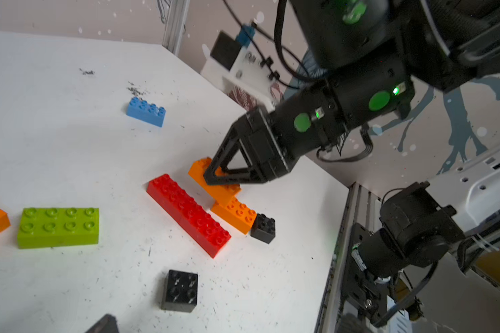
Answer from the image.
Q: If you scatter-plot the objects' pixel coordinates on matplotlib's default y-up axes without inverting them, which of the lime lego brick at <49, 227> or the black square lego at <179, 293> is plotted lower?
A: the lime lego brick
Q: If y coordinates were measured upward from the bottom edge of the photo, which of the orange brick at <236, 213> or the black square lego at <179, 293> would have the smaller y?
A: the black square lego
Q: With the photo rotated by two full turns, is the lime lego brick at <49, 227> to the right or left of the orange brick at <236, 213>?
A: left
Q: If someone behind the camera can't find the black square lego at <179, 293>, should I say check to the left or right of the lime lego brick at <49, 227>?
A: right
